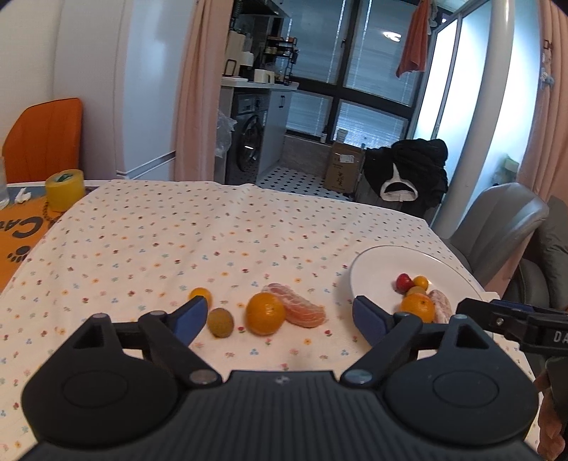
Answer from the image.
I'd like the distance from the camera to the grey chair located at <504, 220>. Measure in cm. About 81.3 cm.
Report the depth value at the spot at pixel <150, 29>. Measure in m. 0.621 m, roughly.
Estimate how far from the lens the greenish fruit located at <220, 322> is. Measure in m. About 0.224 m.
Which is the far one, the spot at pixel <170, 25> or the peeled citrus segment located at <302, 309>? The spot at pixel <170, 25> is further.
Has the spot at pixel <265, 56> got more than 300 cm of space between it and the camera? No.
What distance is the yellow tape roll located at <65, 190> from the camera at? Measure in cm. Its depth is about 32.9 cm.
